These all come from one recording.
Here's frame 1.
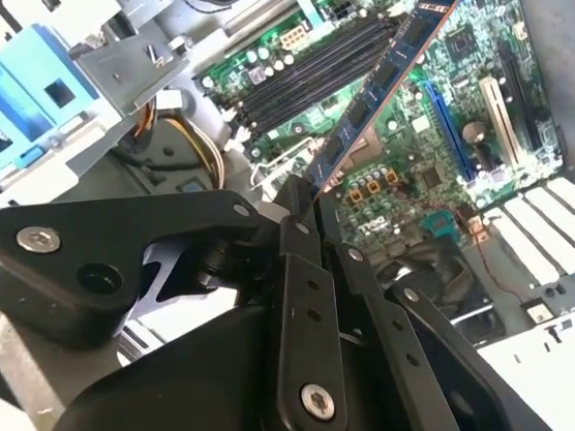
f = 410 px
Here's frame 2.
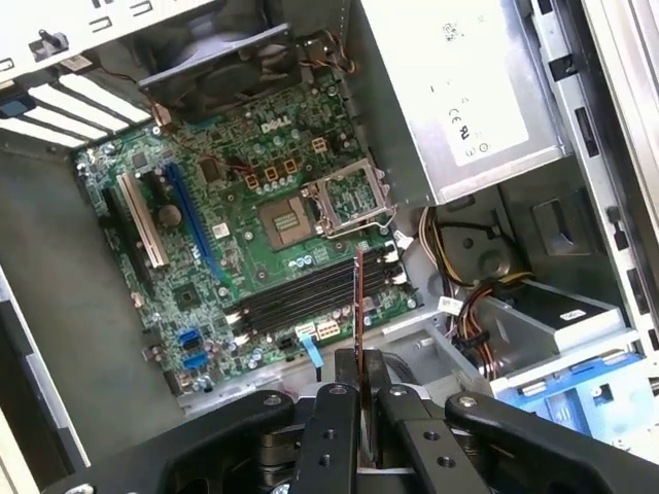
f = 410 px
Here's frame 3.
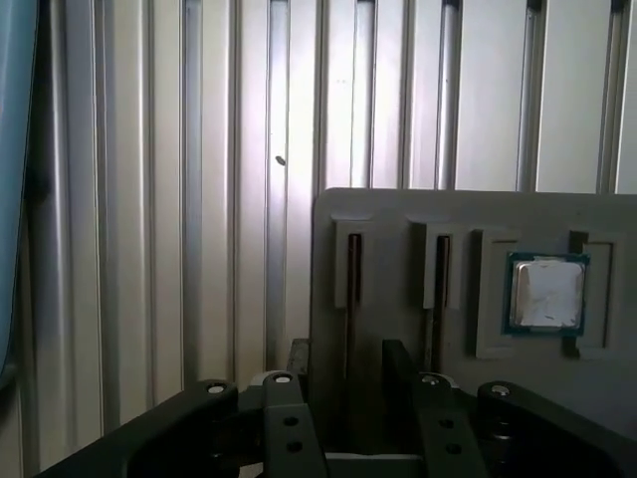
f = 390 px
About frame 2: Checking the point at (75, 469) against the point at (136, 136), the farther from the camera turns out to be the point at (136, 136).
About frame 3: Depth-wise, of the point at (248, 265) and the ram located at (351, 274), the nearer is the ram located at (351, 274).
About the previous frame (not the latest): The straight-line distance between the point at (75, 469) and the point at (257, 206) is 228 mm.
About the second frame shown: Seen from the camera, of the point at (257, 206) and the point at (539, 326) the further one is the point at (257, 206).
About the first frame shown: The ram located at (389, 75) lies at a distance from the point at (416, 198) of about 263 mm.
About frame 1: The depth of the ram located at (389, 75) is 144 mm.
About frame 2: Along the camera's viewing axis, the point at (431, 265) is 380 mm out.
